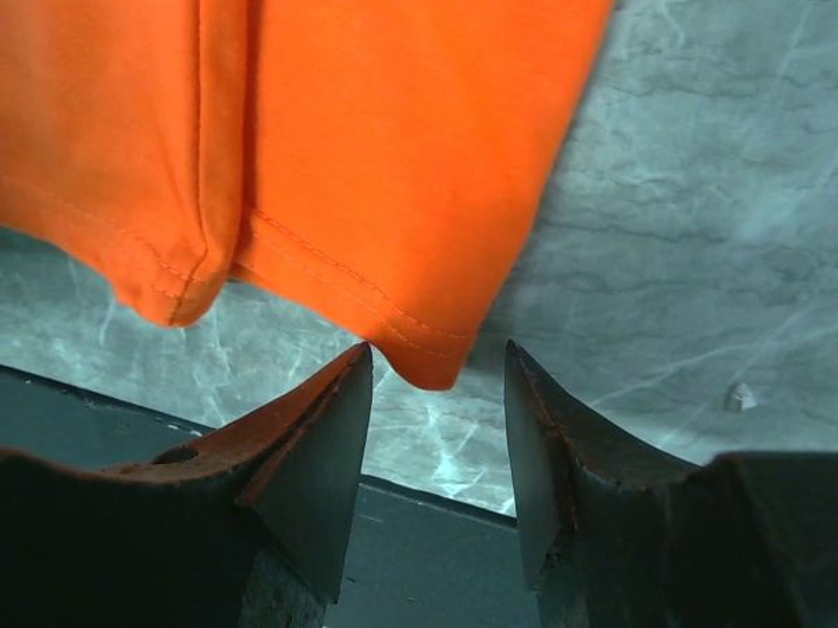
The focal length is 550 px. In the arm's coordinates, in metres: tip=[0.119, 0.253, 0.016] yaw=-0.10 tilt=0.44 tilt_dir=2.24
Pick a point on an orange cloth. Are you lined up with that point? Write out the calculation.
Orange cloth: at (331, 134)
Where the gripper would land: (436, 359)
Offset right in the picture ≈ -0.024 m
Offset up in the picture ≈ 0.060 m
Picture right, in the arm's axes = (cos(yaw), sin(yaw)) = (cos(-0.10), sin(-0.10)) = (0.995, -0.100)
Picture up, in the arm's axes = (-sin(yaw), cos(yaw)) = (0.100, 0.995)
Move = offset right × picture right + offset up × picture up = -0.024 × (0.995, -0.100) + 0.060 × (0.100, 0.995) = (-0.018, 0.062) m
New position = tip + move = (0.119, 0.253) + (-0.018, 0.062) = (0.101, 0.315) m
Length of the move = √((-0.018)² + 0.062²) = 0.065 m
Lined up (within 0.02 m)? 0.065 ≥ 0.02, so no
